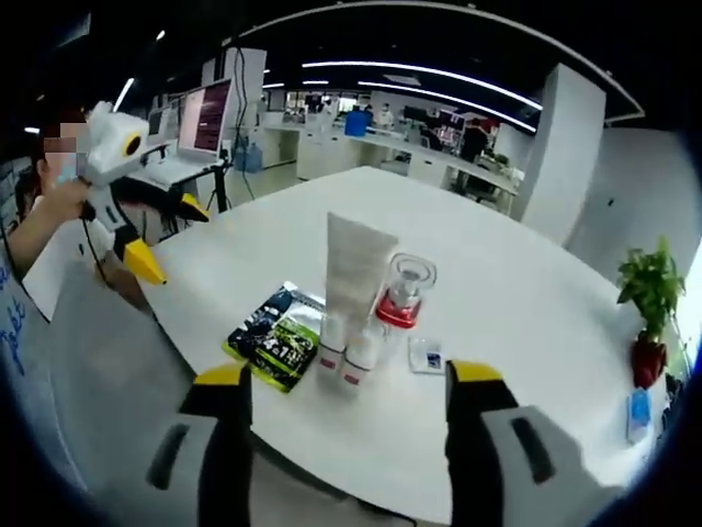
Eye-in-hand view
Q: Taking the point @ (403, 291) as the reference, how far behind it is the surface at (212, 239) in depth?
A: 268 mm
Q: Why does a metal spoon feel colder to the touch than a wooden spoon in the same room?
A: Metal conducts heat away from the hand more quickly than wood does.
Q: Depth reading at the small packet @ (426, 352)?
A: 295 mm
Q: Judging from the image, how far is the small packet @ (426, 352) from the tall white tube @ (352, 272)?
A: 191 mm
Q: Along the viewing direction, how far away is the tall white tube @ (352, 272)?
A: 190 mm
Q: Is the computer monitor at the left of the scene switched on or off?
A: The monitor is switched on.
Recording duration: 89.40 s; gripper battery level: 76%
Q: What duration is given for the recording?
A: 89.40 s
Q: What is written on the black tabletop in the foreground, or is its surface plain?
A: The tabletop is white, not black, and plain.
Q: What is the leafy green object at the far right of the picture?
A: A potted plant.
